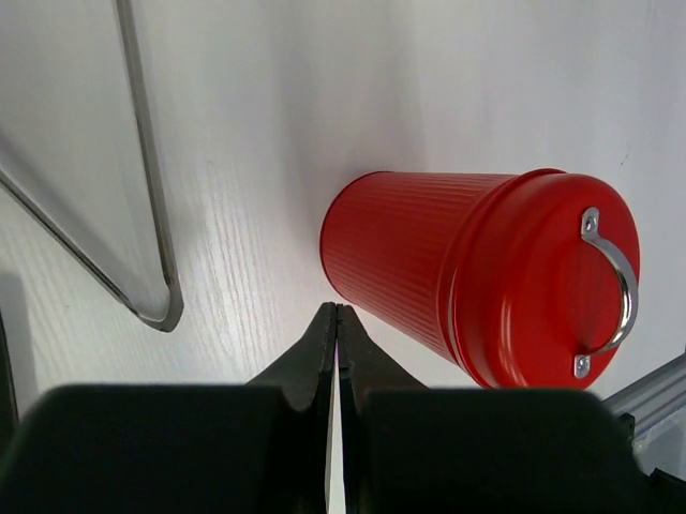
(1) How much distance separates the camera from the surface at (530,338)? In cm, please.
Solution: About 16.8 cm.
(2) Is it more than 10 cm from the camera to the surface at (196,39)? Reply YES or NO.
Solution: YES.
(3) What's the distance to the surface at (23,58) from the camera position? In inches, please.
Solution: About 8.0 in.
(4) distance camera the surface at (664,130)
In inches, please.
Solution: About 18.3 in.
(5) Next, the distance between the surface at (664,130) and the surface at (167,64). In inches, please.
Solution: About 20.3 in.
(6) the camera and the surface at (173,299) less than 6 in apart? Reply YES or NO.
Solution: NO.
